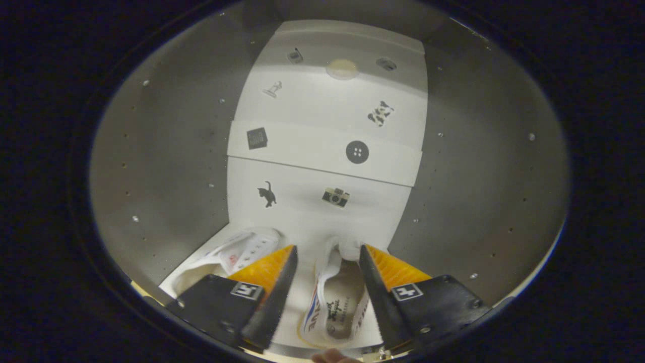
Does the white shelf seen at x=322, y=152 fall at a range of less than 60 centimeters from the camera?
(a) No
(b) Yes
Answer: b
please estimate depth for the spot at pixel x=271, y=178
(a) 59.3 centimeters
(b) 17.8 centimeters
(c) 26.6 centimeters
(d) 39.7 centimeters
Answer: c
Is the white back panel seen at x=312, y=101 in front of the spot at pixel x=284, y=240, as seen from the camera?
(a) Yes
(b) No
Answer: a
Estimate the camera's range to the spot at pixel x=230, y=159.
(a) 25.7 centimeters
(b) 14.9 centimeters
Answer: a
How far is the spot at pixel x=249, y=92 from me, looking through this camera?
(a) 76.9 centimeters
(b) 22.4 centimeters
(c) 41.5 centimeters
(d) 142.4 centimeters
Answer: b
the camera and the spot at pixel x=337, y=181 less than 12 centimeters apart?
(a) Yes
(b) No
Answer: b
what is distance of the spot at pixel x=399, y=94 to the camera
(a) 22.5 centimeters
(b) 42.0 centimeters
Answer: a
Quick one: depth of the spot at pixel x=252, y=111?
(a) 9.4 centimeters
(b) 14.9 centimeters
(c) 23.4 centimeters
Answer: c
